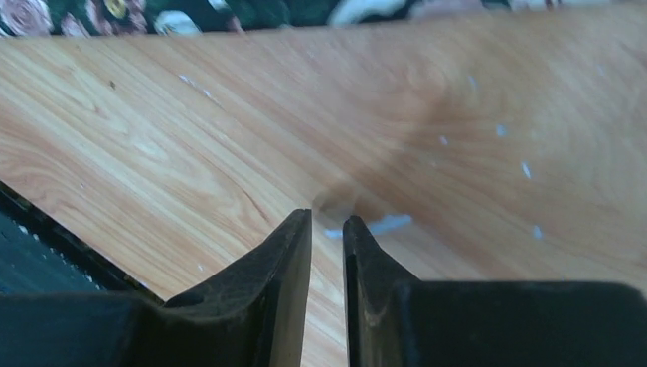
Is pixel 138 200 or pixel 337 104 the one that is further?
pixel 138 200

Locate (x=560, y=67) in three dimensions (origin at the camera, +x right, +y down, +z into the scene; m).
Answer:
(0.060, -0.030, 0.104)

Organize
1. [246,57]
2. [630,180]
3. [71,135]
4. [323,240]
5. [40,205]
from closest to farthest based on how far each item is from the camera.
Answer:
1. [630,180]
2. [246,57]
3. [323,240]
4. [71,135]
5. [40,205]

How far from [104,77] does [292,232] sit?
0.335ft

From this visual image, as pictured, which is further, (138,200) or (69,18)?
(138,200)

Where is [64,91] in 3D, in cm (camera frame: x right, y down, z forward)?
(-10.5, -3.7, 17.6)

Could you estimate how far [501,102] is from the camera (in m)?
0.114

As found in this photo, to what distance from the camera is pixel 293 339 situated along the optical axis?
4.28 inches

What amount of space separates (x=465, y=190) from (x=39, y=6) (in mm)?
152

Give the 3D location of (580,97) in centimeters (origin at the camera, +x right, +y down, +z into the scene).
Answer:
(6.6, -2.2, 10.6)

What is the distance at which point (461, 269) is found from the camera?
14.3 cm

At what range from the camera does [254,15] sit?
11.6cm

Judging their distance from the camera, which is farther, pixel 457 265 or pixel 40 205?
pixel 40 205

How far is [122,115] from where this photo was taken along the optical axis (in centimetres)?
17.0

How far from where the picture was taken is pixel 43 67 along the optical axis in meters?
0.174

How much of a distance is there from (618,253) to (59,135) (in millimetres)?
217

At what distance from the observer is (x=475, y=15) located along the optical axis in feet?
0.348

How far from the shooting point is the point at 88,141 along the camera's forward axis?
18.4 cm

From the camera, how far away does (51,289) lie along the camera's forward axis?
0.838 feet

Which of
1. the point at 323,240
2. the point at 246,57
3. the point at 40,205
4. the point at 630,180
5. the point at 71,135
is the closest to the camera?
the point at 630,180

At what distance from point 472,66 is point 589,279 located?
0.249 ft

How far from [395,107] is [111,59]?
107mm

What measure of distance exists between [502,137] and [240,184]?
95 mm
